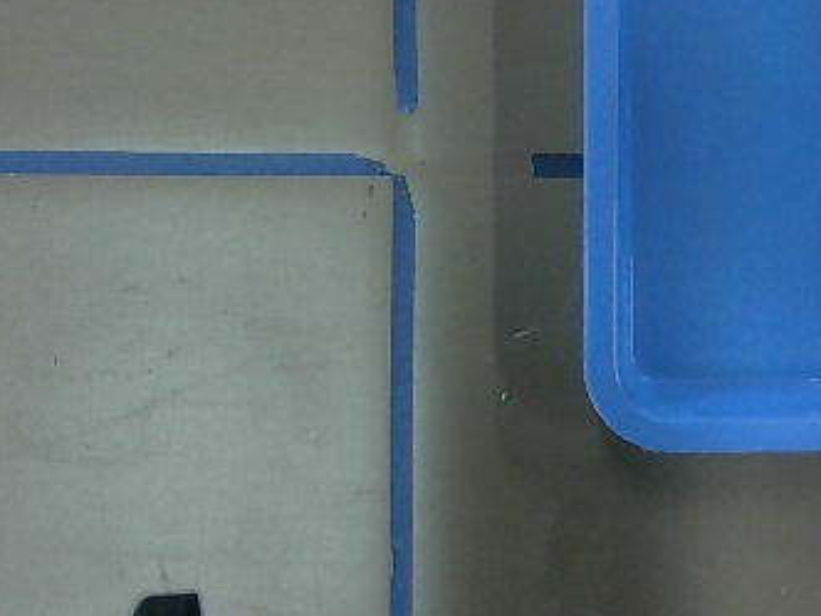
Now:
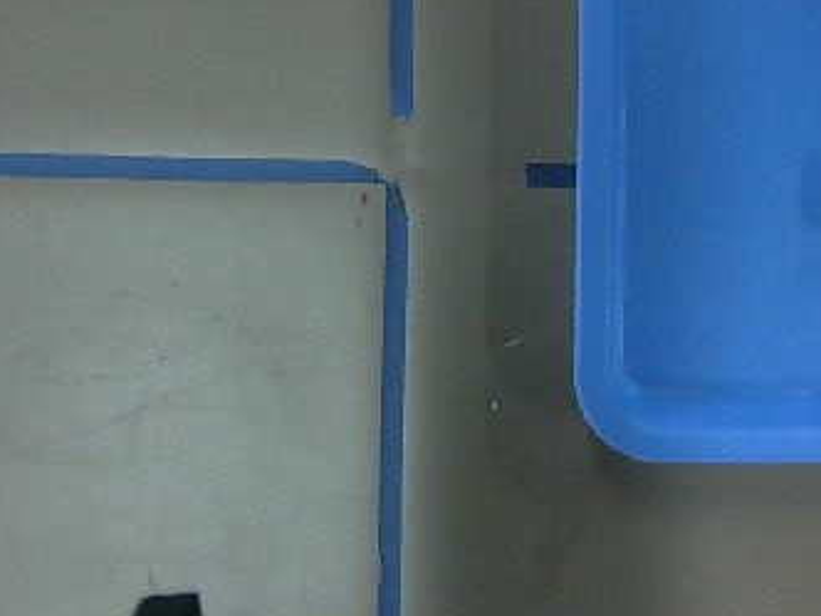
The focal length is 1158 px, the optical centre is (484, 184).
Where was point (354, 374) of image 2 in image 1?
[363, 368]
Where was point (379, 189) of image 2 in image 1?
[386, 181]
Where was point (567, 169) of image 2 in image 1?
[574, 159]
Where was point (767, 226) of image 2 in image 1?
[777, 213]
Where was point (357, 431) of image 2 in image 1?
[367, 425]
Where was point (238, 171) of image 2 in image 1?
[244, 166]
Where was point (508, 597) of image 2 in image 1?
[520, 589]
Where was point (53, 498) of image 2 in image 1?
[64, 495]
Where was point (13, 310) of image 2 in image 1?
[22, 307]
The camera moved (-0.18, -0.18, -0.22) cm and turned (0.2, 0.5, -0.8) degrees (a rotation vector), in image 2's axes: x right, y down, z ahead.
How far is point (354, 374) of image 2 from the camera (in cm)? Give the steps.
Same point in image 1: (363, 368)
Lens distortion: small
Corrected for the turn = (363, 368) rotated by (-0.2, -0.5, 0.8) degrees = (350, 371)
Disparity in x = 350 - 354 = -4 px, too small to triangulate
Depth: about 50.5 cm
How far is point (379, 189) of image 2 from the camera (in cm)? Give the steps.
Same point in image 1: (386, 181)
Lens distortion: small
Corrected for the turn = (386, 181) rotated by (-0.2, -0.5, 0.8) degrees = (376, 184)
Disparity in y = 184 - 189 = -5 px, too small to triangulate
Depth: about 49.8 cm
